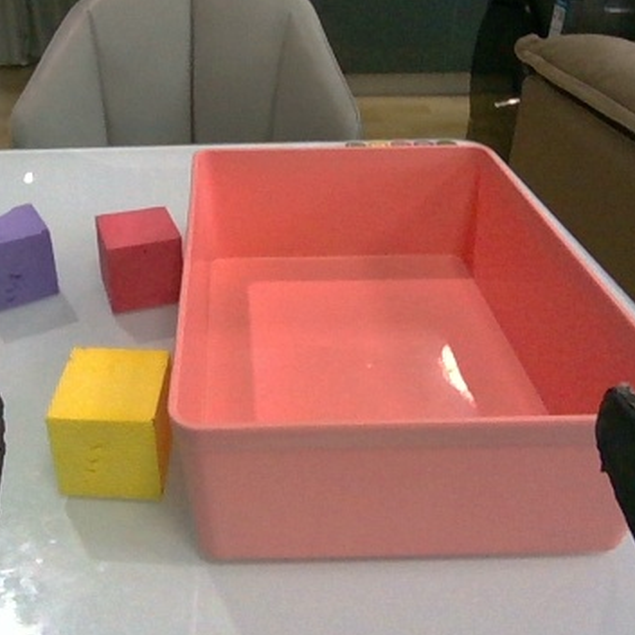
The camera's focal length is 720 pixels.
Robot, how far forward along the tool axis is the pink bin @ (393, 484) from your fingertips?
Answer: About 16.0 centimetres.
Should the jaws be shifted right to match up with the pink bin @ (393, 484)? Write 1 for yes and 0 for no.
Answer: 1
